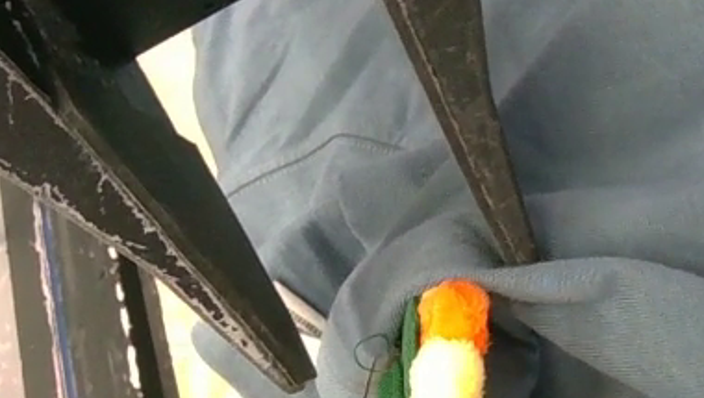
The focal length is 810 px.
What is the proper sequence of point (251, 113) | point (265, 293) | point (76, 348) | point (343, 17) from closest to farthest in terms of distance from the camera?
point (265, 293) < point (343, 17) < point (251, 113) < point (76, 348)

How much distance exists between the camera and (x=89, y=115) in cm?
12.4

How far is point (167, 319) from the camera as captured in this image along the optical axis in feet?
1.123

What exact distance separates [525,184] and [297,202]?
3.91 inches

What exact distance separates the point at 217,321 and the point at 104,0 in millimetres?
61

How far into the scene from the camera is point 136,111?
147 mm

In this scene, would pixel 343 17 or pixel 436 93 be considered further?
pixel 343 17

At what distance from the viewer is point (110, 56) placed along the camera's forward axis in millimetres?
153

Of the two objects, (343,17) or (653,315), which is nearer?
(653,315)

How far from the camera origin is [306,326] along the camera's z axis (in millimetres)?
247

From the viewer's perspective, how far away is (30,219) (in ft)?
1.489

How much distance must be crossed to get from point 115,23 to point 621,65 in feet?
0.344

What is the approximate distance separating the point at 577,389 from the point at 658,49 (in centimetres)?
7.6

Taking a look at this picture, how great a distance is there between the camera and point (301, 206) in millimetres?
267

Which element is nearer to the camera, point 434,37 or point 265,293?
point 434,37

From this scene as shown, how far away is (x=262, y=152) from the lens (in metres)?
0.288

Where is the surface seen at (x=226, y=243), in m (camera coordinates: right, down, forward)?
(-0.023, 0.008, 0.152)

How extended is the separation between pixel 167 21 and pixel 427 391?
8.8 cm

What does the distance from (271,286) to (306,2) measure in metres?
0.146

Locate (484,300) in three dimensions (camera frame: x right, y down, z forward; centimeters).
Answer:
(2.4, 1.8, 14.0)

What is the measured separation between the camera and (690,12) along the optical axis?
165mm

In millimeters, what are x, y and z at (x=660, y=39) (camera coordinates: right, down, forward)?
(66, -34, 169)

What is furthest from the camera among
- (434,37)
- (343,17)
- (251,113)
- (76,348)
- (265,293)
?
(76,348)
